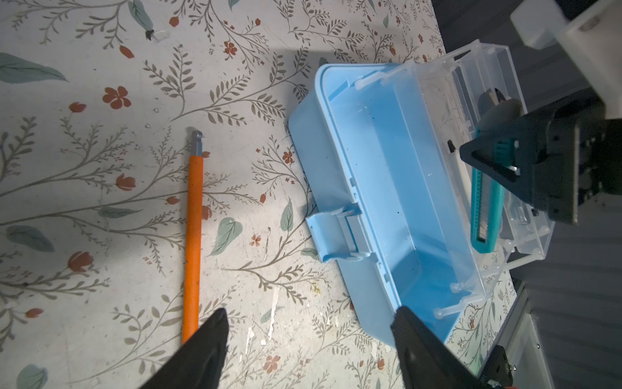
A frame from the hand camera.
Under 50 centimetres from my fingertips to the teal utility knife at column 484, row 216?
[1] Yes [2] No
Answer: 1
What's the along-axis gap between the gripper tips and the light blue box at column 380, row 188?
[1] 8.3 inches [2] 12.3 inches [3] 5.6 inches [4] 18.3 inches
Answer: 1
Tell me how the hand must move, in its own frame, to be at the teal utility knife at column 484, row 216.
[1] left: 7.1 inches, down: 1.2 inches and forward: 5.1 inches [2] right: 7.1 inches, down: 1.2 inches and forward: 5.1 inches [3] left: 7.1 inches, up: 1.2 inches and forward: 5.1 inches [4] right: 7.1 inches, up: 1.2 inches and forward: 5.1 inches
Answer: 2
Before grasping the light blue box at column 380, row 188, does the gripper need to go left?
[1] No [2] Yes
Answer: 1
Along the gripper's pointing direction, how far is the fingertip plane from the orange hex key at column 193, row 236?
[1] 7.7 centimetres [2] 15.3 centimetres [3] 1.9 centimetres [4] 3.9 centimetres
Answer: 1
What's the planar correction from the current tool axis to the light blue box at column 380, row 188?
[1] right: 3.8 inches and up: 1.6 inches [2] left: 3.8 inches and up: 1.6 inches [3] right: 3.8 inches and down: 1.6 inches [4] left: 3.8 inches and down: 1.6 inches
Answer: 3
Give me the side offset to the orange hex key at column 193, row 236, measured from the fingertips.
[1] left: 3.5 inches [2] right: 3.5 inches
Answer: 1
